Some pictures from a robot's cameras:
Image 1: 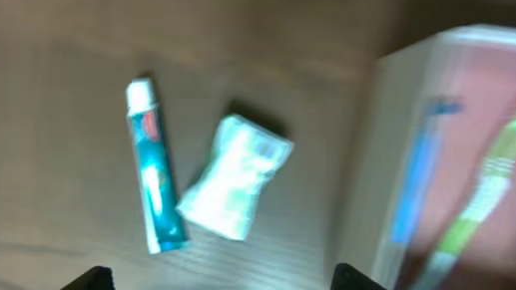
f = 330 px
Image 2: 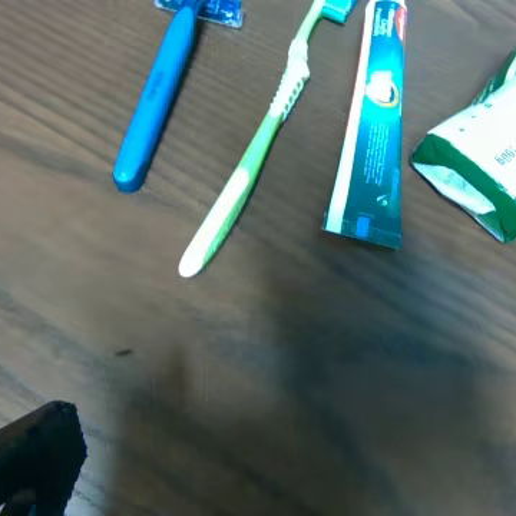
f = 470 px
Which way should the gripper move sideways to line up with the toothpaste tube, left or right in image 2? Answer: Right
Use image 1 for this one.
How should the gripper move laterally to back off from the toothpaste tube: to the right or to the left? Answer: Right
